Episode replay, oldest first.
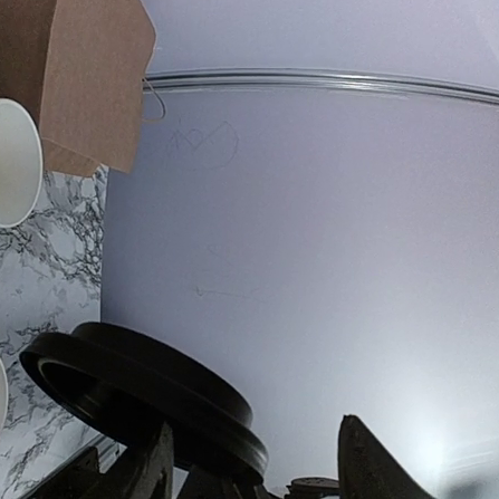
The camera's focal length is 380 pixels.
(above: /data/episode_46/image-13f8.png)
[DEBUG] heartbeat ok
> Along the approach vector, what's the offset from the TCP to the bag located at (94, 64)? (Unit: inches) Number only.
14.0
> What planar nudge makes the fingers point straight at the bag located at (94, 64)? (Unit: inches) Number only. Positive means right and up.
[-7.1, 4.4]
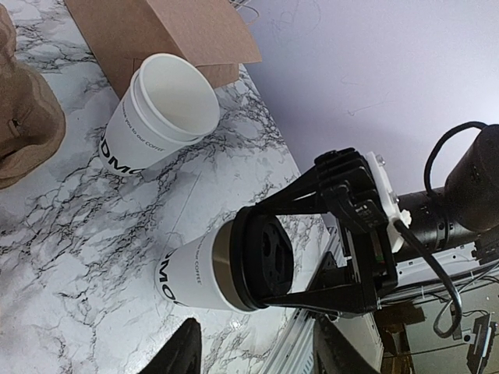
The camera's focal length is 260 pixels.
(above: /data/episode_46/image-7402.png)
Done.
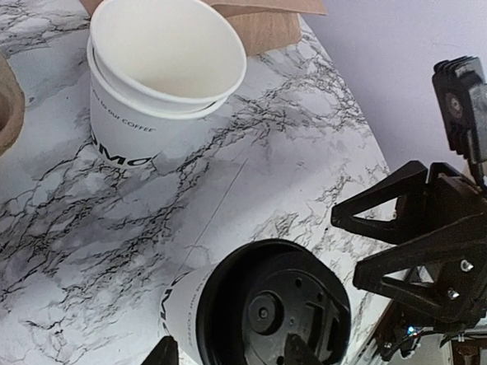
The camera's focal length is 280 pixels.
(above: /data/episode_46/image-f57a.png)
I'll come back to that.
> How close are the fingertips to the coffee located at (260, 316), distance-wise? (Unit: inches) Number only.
0.9
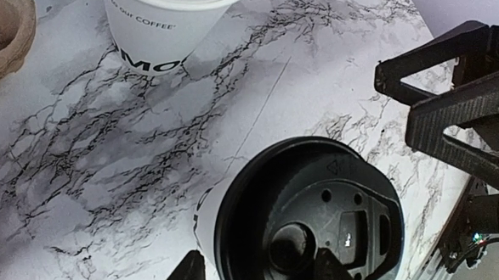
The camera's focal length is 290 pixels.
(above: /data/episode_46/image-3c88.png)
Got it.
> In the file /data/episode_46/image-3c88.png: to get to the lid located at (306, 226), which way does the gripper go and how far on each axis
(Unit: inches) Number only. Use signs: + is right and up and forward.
[0.7, 0.4, 0.3]
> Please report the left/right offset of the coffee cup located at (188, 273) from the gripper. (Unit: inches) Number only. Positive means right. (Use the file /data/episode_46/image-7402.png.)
-2.3
